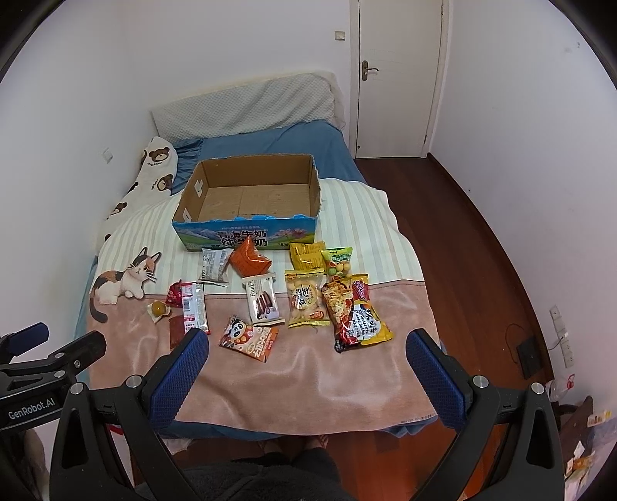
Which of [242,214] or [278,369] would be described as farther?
[242,214]

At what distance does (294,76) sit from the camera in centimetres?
142.6

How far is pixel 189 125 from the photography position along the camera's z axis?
1.58 meters

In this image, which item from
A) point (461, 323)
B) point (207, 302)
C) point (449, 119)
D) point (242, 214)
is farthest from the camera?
point (449, 119)

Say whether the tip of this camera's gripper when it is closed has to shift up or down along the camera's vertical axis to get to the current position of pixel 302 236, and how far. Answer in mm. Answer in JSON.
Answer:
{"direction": "up", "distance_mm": 91}

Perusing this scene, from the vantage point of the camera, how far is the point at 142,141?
1370 millimetres

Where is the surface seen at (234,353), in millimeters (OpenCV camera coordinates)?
(-152, 195, 453)

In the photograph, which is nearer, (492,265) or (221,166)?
(221,166)

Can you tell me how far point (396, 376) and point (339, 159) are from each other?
127.1cm

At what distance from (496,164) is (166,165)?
2.45 meters

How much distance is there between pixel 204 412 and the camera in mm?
373

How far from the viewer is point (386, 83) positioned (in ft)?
5.07

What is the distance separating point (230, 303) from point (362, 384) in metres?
0.34

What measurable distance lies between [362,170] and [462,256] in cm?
116.7

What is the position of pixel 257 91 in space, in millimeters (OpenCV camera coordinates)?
(-385, -1326, 1489)

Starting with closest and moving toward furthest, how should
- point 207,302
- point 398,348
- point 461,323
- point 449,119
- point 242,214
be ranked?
point 398,348 < point 207,302 < point 242,214 < point 461,323 < point 449,119

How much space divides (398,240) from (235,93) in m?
1.73

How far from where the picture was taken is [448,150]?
71.77 inches

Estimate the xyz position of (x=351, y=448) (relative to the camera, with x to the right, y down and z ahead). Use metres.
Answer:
(0.212, 0.882, 0.844)

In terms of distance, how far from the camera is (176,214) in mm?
502

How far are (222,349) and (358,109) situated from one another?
2111mm

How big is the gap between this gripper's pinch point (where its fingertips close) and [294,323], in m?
0.38

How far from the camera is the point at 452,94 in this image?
1427mm

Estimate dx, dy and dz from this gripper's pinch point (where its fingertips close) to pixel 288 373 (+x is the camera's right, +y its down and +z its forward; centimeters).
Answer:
(-3.7, 18.4, 29.8)

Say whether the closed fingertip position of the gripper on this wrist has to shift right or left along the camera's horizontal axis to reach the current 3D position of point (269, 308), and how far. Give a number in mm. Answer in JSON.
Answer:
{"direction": "left", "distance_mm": 83}

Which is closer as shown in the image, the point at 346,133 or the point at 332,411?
the point at 332,411

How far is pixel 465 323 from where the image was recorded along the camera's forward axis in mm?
1198
